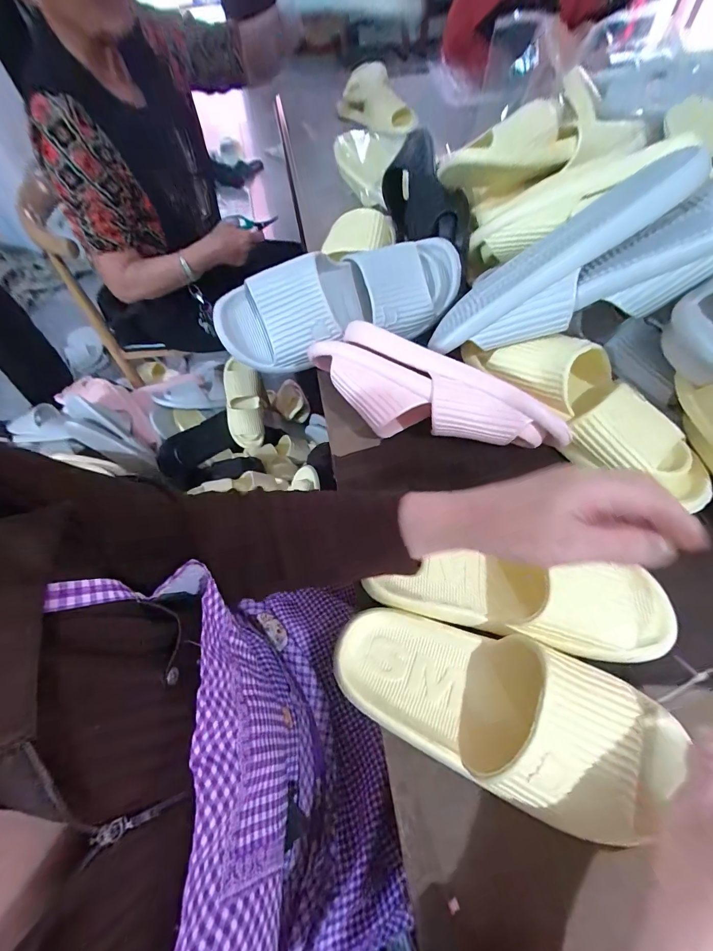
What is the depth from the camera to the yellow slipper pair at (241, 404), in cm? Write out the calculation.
Edges: (241, 363), (249, 451)
Real size parallel to the image plane ~ 27.9 cm
Size in pixels = sqrt((249 - 241)**2 + (451 - 363)**2) = 88 px
Focal length ~ 380 px
Distance from the camera = focal length * real size / size in pixels = 380 * 27.9 / 88 = 120.5 cm
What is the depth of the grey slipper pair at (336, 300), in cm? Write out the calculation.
Edges: (217, 337), (460, 267)
Real size parallel to the image plane ~ 31.8 cm
Size in pixels = sqrt((460 - 217)**2 + (337 - 267)**2) = 253 px
Distance from the camera = focal length * real size / size in pixels = 380 * 31.8 / 253 = 47.8 cm
